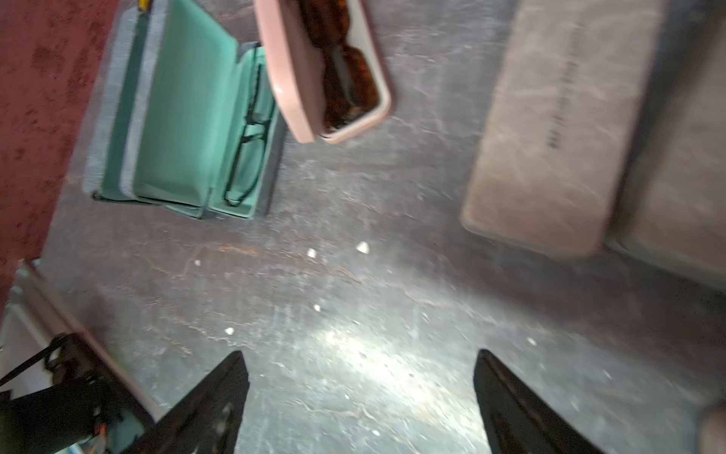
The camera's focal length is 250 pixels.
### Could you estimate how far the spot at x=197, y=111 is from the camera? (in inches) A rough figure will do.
9

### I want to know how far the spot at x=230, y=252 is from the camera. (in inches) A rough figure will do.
10

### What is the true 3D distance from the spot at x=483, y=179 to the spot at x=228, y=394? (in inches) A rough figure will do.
6

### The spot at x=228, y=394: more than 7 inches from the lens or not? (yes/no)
no

